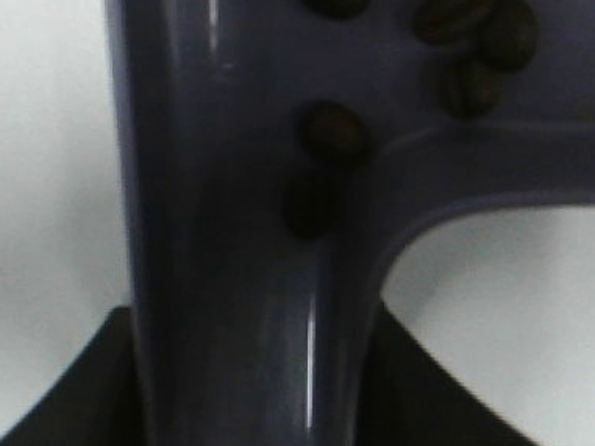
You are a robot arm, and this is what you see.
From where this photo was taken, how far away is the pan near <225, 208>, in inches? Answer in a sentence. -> That's 4.7 in.
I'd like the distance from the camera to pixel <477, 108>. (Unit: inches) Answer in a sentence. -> That's 4.5 in.
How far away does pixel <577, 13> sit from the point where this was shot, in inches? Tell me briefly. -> 4.4 in.
